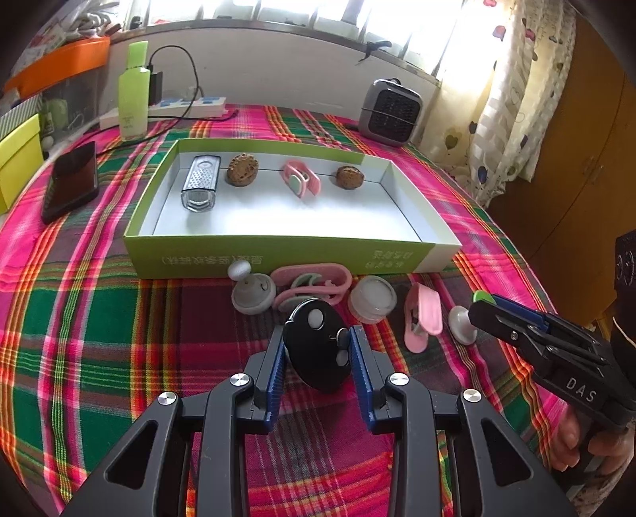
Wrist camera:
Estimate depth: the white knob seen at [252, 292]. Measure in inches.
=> 4.9
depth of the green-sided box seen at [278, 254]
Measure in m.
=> 0.137
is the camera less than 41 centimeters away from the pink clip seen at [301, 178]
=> Yes
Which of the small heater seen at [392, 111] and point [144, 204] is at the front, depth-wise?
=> point [144, 204]
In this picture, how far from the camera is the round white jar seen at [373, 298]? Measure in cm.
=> 14.4
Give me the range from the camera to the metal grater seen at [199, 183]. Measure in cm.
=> 16.2
